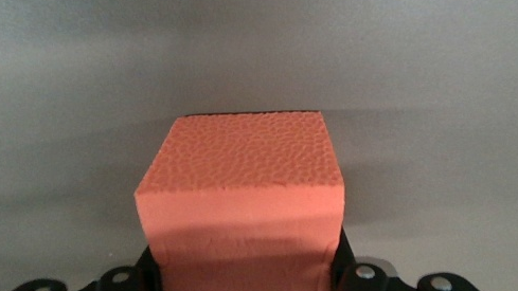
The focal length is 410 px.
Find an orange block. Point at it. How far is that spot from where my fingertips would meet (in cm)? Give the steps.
Where the fingertips would meet: at (253, 236), depth ≈ 16.4 cm
Orange block: at (238, 196), depth ≈ 12.4 cm
Ahead = object depth - fingertip depth = 12.4 - 16.4 = -4.0 cm
Right of the fingertips ≈ -0.2 cm
Down from the fingertips ≈ -2.7 cm
Straight-line distance = sqrt(ahead^2 + right^2 + down^2) = sqrt((-4.0)^2 + (-0.2)^2 + (-2.7)^2) = 4.8 cm
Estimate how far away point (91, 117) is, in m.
0.164
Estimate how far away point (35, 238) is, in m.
0.178
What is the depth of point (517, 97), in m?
0.167
